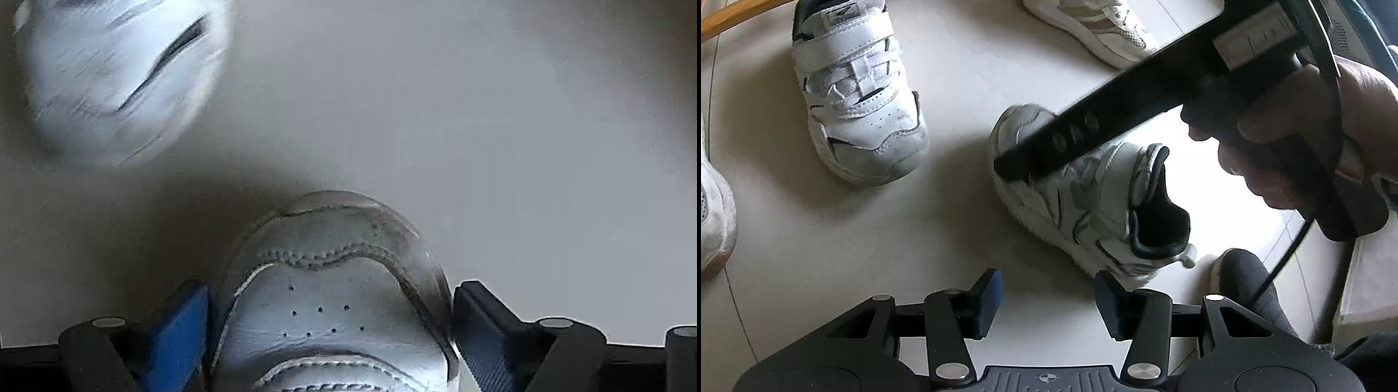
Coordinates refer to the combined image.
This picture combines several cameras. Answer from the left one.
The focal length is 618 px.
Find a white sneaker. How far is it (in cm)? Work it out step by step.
Pixel: (334, 304)
Endpoints: (211, 330), (451, 328)
Size in the image = √((451 - 211)² + (330 - 328)²) = 240 px
True size ≈ 5.4 cm
Depth = focal length · true size / size in the image = 618 · 5.4 / 240 = 13.9 cm
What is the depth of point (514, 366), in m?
0.102
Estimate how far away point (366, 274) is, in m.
0.133
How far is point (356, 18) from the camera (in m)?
0.203
